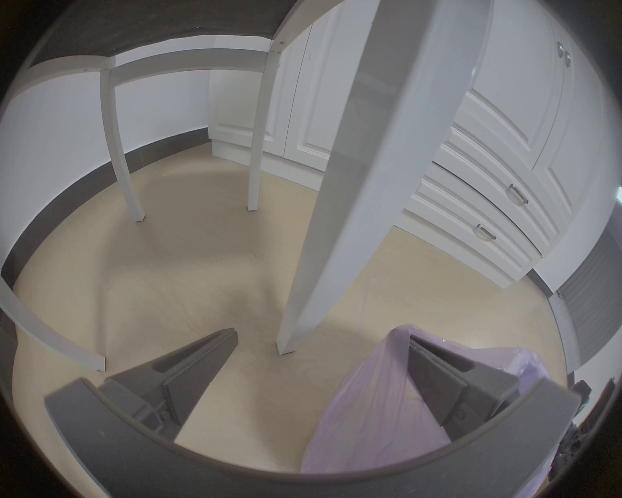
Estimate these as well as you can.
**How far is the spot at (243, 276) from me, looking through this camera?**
about 31.3 cm

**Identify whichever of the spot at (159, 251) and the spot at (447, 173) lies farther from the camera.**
the spot at (447, 173)

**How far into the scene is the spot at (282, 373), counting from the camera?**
about 21.5 cm

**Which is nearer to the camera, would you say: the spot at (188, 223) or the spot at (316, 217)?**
the spot at (316, 217)

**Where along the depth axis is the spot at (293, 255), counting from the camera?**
about 38.0 cm

